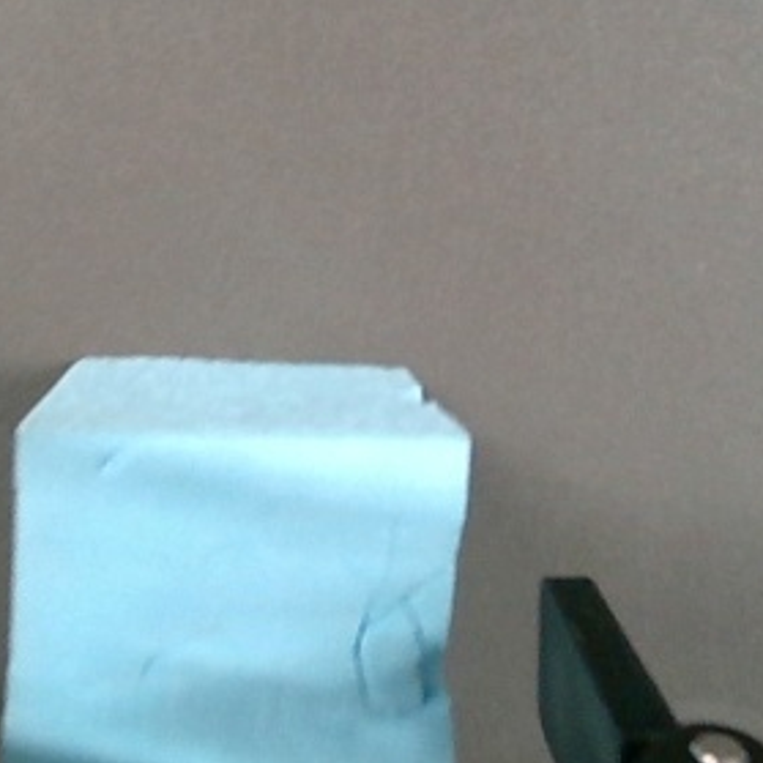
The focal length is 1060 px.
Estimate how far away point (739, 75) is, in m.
0.19
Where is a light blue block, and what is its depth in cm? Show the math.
Position in the image: (231, 723)
Edge pixels: (11, 621), (445, 642)
Size in pixels = √((445 - 11)² + (642 - 621)²) = 435 px
Real size ≈ 5.6 cm
Depth = focal length · real size / size in pixels = 1060 · 5.6 / 435 = 13.6 cm
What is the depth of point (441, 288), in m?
0.19
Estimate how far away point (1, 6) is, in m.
0.19
